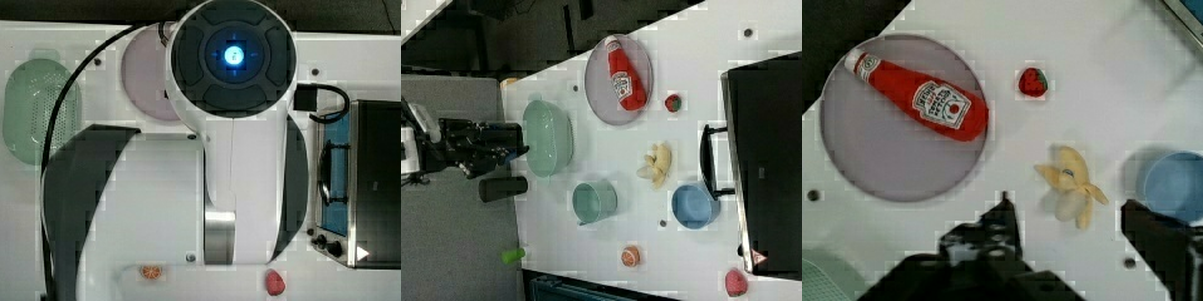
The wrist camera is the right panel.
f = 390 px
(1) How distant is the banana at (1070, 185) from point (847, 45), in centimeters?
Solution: 101 centimeters
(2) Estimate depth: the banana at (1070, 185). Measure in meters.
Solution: 0.58 meters
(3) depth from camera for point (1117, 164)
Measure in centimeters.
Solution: 58 centimeters
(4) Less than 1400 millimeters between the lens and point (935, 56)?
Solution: yep
